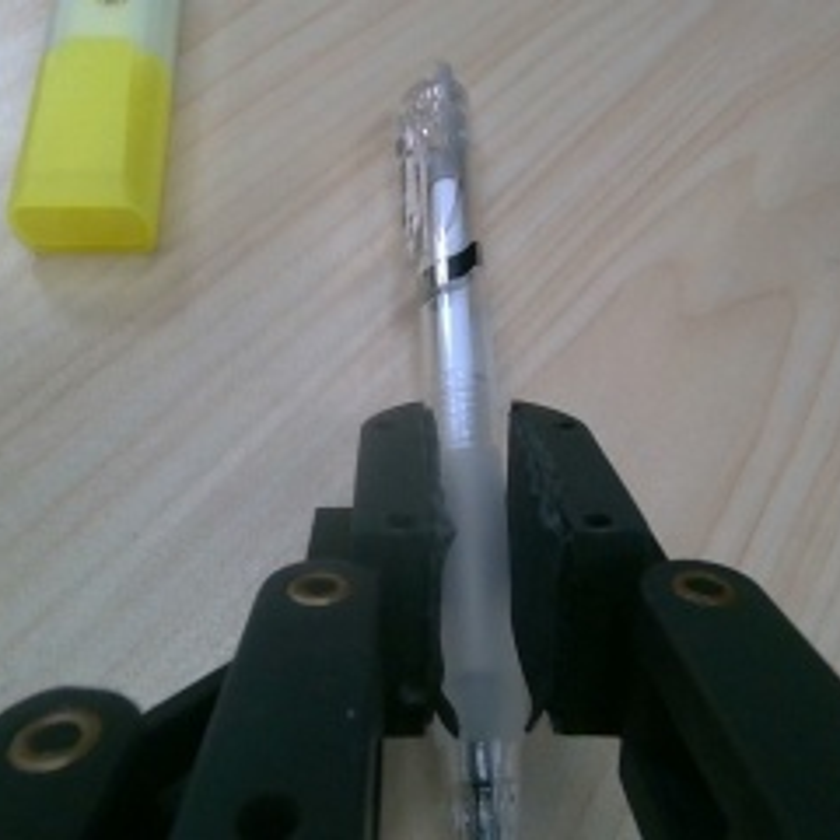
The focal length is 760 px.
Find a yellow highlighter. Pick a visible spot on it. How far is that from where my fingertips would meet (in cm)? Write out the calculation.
Where the fingertips would meet: at (465, 463), depth ≈ 11.2 cm
Yellow highlighter: at (96, 120), depth ≈ 13.2 cm
Forward = object depth - fingertip depth = 13.2 - 11.2 = 2.0 cm
Right of the fingertips ≈ -6.3 cm
Down from the fingertips ≈ -5.9 cm
Distance = √(forward² + right² + down²) = √(2.0² + (-6.3)² + (-5.9)²) = 8.9 cm
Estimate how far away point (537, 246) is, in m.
0.147
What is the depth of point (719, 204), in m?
0.158
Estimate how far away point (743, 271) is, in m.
0.150
